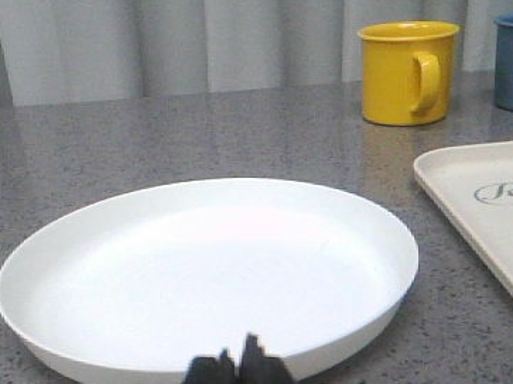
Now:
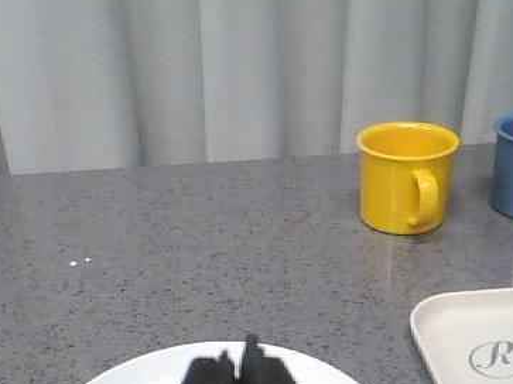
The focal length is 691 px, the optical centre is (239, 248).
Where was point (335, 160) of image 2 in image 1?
[337, 86]
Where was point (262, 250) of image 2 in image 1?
[263, 142]
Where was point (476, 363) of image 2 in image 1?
[482, 197]
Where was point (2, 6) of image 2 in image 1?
out of view
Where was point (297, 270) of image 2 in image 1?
[299, 152]
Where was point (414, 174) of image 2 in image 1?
[415, 55]
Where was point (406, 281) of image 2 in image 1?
[409, 154]
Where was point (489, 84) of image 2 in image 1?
[489, 7]
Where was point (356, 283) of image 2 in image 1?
[359, 157]
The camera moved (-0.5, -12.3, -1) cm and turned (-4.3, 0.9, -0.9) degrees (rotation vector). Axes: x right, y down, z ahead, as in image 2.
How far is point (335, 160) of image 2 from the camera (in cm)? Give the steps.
In image 1: (337, 86)
Lens distortion: small
Without the rotation = (337, 86) rotated by (4.3, -0.9, 0.9) degrees = (331, 32)
Parallax in y = 32 - 160 = -128 px
Pixels from centre = 32 - 248 = -216 px
Depth = (focal length * move down - pixels from centre * move ahead) / parallax = (691 * (-12.3) - (-216) * (-1)) / (-128) = (-8499.3 - 216) / (-128) = -8715.3 / (-128) = 68.1 cm
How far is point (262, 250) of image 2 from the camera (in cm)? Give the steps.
In image 1: (263, 142)
Lens distortion: small
Without the rotation = (263, 142) rotated by (4.3, -0.9, 0.9) degrees = (254, 89)
Parallax in y = 89 - 250 = -161 px
Pixels from centre = 89 - 248 = -159 px
Depth = (focal length * move down - pixels from centre * move ahead) / parallax = (691 * (-12.3) - (-159) * (-1)) / (-161) = (-8499.3 - 159) / (-161) = -8658.3 / (-161) = 53.8 cm
